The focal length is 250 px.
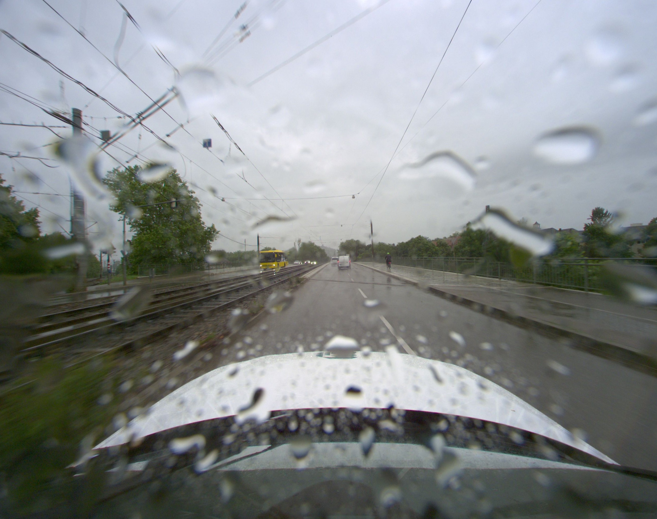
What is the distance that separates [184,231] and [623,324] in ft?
115

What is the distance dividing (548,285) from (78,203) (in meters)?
25.2

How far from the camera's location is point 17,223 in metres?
26.5

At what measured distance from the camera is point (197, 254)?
33.8 m

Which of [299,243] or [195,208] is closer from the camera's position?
[195,208]

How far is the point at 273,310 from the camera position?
766cm

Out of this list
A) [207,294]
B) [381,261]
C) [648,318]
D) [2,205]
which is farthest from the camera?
[381,261]

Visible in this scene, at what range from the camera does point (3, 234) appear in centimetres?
2419

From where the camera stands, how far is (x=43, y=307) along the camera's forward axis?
790 centimetres

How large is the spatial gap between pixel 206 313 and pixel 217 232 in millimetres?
31850

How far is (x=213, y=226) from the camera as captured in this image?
1385 inches

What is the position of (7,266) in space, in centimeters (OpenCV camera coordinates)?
(-3923, 104, 2966)

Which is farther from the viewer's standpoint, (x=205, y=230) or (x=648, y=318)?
(x=205, y=230)

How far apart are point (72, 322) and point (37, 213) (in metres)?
41.9

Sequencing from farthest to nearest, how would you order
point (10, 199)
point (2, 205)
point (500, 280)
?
point (10, 199)
point (2, 205)
point (500, 280)

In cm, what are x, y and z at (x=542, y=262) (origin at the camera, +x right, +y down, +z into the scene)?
(905, 19, 1065)

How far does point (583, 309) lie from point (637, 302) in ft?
8.03

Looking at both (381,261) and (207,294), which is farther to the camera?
(381,261)

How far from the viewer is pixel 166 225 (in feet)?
95.6

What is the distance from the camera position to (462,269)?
17616 millimetres

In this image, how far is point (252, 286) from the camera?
564 inches

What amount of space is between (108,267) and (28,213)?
24641 mm

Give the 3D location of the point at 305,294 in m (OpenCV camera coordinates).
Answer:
(-1.23, 1.59, 10.82)
